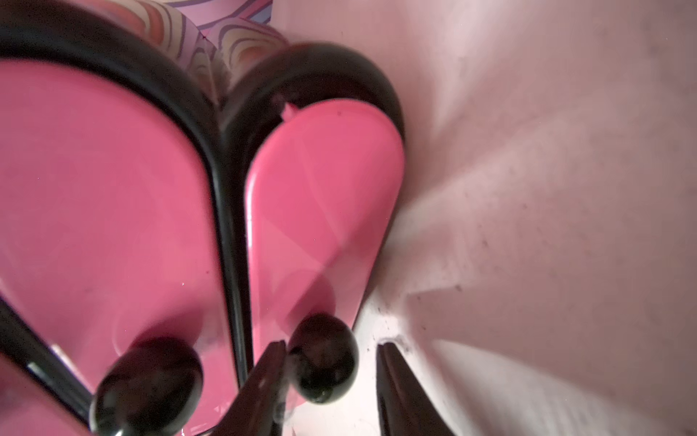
How much distance separates the camera from the point at (171, 368)?
[a] 16.2 cm [b] 7.6 cm

b

Determine the distance from the point at (530, 249) to the point at (264, 249).
[a] 14.5 cm [b] 3.1 cm [c] 6.7 cm

c

If you stretched a string from the point at (114, 370) straight to the point at (171, 368), how long would it be (cm)?

1.5 cm.

Can you tell how far the point at (246, 156) is from the camera?
[a] 6.0 cm [b] 13.2 cm

a

Tell me the distance from the viewpoint to the point at (264, 249).
[a] 11.3 cm [b] 18.0 cm [c] 7.1 cm [d] 28.5 cm

c

In three-dimensional space, how far apart are the point at (512, 330) and the point at (119, 361)?
[a] 1.4 cm [b] 2.7 cm [c] 11.2 cm [d] 5.5 cm

c

Estimate how far from the lens the point at (512, 330) is.
[a] 12.5 cm [b] 3.1 cm [c] 6.2 cm [d] 25.2 cm

c

Distance of the point at (119, 361) from the lens?
[a] 2.3 cm [b] 3.4 cm [c] 7.4 cm [d] 5.0 cm

c

